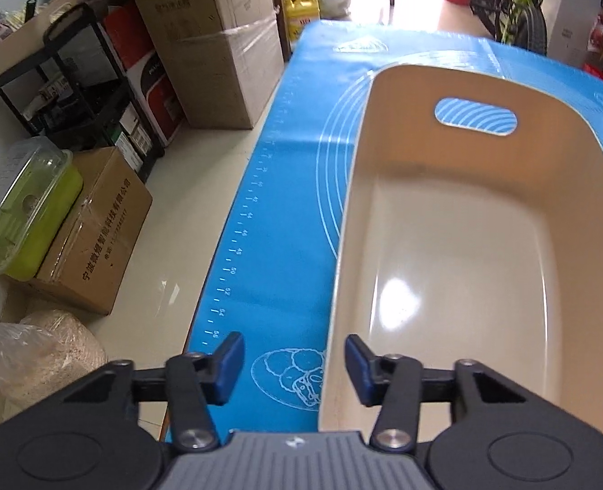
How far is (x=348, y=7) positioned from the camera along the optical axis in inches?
55.96

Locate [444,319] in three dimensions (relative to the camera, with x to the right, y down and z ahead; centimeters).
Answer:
(11.5, 5.9, 24.9)

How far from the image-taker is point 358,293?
0.263 m

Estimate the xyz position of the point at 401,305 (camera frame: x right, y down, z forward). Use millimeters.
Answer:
(81, 48, 259)

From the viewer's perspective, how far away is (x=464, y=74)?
23.3cm

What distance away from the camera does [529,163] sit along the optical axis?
269 mm

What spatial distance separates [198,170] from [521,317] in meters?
0.957

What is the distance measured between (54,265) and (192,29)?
0.689m

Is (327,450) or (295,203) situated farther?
(295,203)

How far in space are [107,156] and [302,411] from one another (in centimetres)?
80.4

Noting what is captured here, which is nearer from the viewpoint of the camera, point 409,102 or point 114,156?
point 409,102

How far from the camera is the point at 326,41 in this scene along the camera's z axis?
484mm

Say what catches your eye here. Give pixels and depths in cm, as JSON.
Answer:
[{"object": "blue silicone mat", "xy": [286, 218], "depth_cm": 31.8}, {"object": "beige oval plastic basket", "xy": [483, 254], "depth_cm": 27.2}]

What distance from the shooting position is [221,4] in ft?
2.217

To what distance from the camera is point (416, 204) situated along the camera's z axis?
0.306m

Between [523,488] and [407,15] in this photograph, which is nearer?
[523,488]

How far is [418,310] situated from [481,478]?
0.732 ft

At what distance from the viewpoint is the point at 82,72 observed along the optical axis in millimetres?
761
